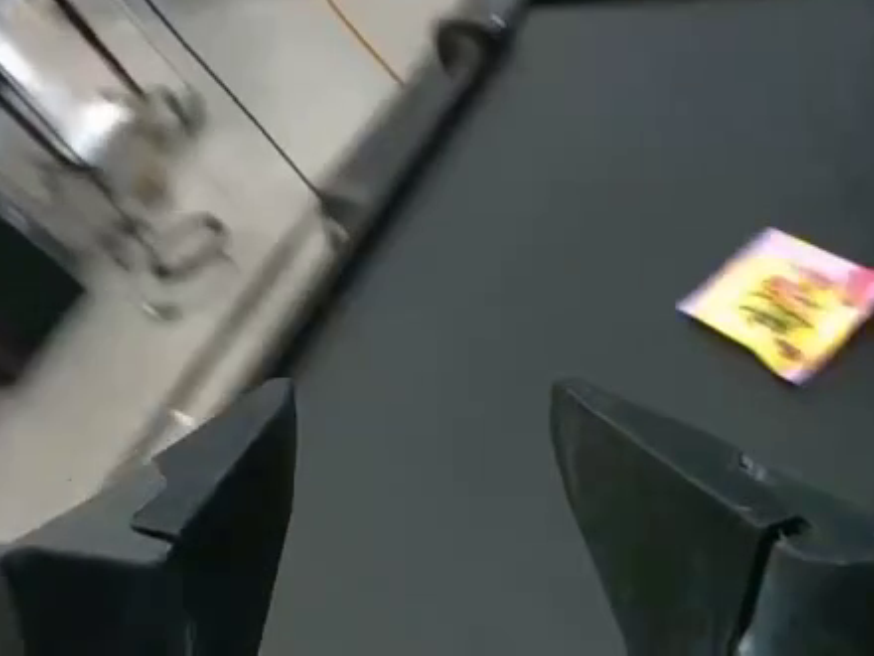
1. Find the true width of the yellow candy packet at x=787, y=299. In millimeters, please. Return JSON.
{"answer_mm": 78}
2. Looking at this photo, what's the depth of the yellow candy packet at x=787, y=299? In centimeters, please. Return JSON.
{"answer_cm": 37.0}
